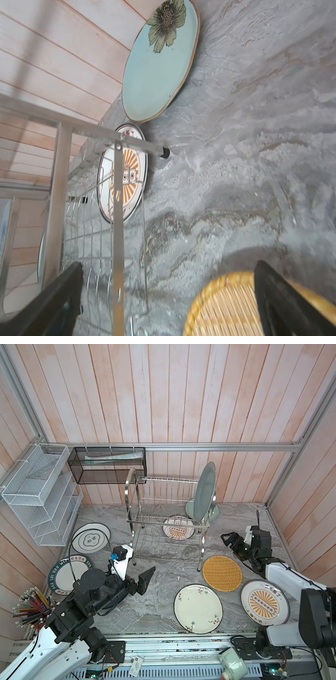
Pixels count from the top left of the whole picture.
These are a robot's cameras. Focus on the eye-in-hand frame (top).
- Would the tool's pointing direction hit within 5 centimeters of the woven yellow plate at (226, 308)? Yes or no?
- no
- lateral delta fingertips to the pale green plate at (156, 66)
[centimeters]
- left by 1.6 centimeters
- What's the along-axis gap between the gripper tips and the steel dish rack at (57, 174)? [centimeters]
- approx. 9.3 centimeters
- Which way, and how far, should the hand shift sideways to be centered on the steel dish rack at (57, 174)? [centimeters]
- left by 10.0 centimeters
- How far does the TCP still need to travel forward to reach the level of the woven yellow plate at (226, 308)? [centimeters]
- approx. 3.6 centimeters
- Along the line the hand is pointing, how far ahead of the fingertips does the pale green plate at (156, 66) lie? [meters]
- approx. 0.326 meters
